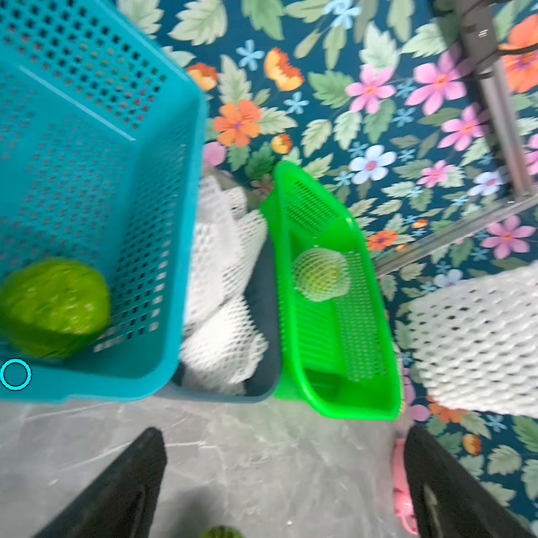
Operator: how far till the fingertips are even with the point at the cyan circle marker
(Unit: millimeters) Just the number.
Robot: 50
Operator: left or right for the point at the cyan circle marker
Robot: left
